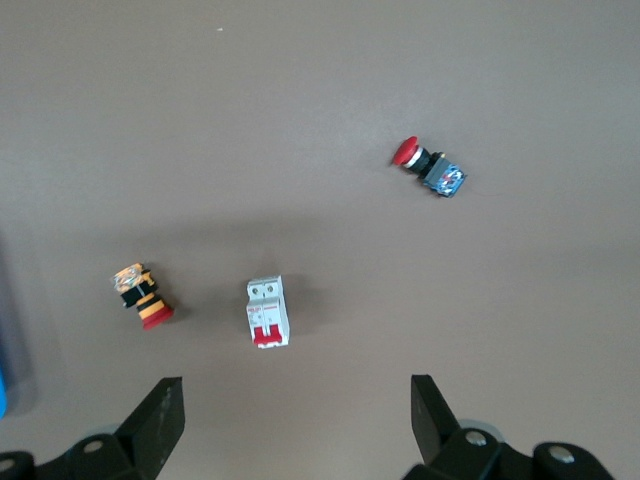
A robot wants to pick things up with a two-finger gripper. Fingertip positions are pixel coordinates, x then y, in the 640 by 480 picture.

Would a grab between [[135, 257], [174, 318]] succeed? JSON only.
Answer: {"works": true}

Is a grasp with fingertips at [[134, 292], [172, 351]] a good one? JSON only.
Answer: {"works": false, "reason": "finger_hits_object"}

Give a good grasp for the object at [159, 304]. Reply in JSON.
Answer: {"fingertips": [[127, 319], [175, 280]]}

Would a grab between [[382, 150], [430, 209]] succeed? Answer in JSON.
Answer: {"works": false, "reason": "slips"}

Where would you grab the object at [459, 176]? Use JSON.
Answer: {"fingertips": [[412, 188], [442, 146]]}

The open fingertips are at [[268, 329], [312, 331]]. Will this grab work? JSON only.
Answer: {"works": false, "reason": "finger_hits_object"}

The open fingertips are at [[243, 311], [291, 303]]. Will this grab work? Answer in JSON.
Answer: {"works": true}

